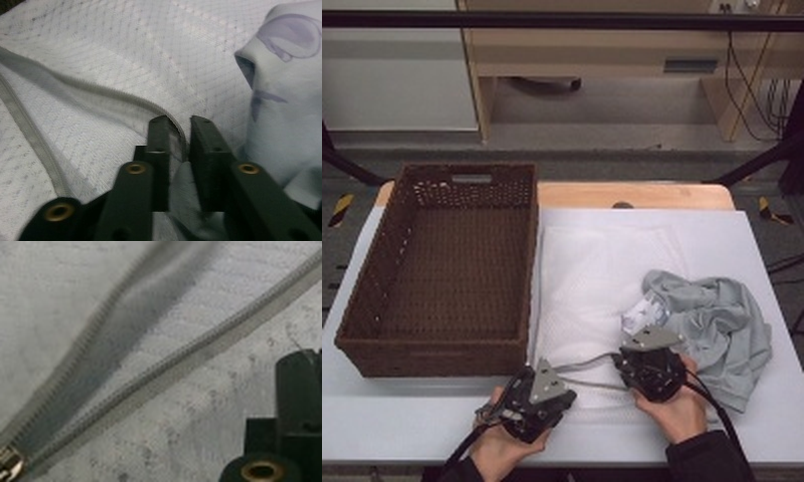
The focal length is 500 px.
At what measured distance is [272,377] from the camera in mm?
110

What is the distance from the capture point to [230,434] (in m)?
0.102

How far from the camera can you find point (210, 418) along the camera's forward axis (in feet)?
0.338

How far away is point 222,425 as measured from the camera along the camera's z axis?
0.103 m

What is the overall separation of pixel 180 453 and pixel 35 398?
3.7 cm

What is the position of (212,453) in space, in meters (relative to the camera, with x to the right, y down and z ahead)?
(0.011, 0.019, 0.101)

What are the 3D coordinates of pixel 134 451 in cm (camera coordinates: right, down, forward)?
(-0.5, 1.7, 10.0)

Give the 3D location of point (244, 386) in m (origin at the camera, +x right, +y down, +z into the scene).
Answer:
(0.019, 0.006, 0.108)

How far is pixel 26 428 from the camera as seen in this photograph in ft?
0.362

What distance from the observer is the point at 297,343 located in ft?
0.395

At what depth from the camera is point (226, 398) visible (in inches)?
4.16

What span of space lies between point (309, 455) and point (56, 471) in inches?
1.99

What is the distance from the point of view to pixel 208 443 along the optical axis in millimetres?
101

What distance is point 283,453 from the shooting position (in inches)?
2.89
